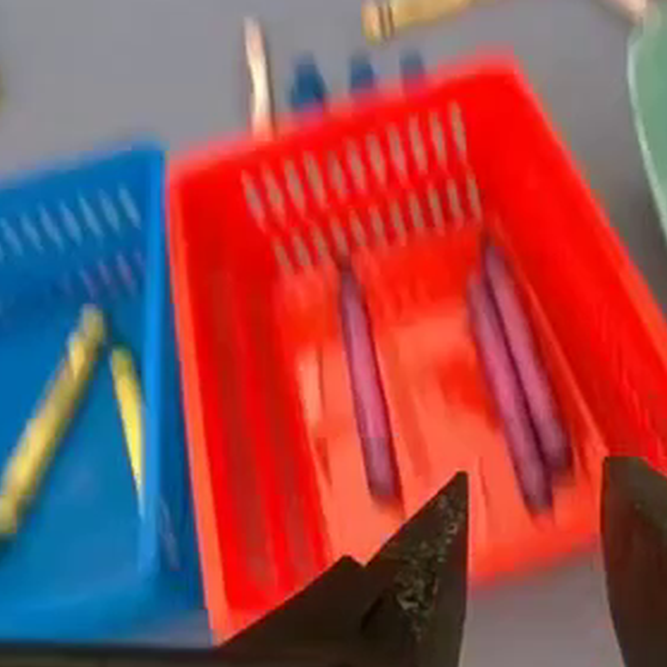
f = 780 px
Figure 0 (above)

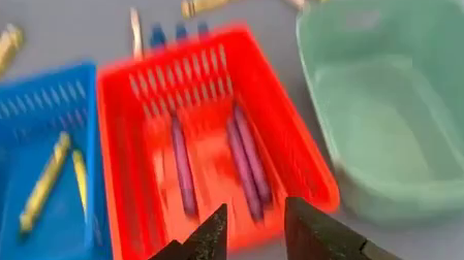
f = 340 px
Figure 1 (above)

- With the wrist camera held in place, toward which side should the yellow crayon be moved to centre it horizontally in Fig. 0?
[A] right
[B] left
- A
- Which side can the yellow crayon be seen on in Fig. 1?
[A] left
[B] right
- A
